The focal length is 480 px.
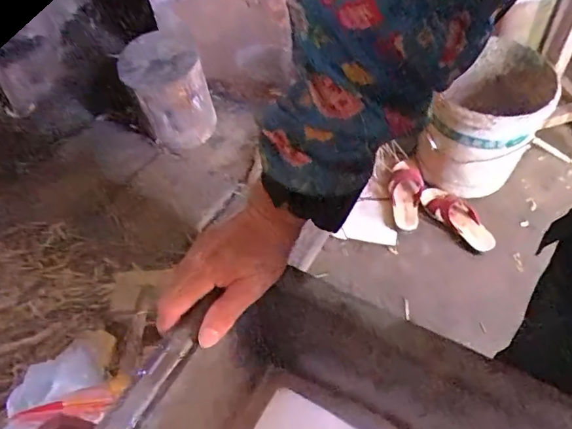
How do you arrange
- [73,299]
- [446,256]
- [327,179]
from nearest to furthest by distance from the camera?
1. [327,179]
2. [73,299]
3. [446,256]

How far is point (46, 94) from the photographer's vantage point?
1509 mm

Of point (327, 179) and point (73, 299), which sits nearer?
point (327, 179)

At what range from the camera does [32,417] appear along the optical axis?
2.397ft

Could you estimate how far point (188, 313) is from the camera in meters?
0.39

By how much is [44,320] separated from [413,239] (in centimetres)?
93.7

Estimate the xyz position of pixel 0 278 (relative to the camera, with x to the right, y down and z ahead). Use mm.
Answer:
(-710, 160, 1204)

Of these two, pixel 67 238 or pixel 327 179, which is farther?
pixel 67 238

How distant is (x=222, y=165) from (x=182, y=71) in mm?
279

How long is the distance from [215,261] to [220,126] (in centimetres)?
110.3

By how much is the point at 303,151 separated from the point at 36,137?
5.054ft

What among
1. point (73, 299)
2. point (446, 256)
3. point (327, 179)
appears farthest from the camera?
point (446, 256)

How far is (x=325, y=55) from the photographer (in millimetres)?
305

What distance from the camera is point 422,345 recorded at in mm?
361

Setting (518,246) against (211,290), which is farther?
(518,246)

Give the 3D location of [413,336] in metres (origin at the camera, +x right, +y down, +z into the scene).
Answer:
(0.097, 0.092, 0.365)

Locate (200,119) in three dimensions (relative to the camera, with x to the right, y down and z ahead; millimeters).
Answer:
(-251, -280, 1422)

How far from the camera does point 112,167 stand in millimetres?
1476

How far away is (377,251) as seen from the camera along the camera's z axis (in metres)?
1.30

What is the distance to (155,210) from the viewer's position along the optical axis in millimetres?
1325

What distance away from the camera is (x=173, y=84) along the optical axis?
1.27m

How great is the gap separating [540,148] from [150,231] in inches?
44.91

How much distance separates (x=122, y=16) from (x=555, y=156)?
135.6cm
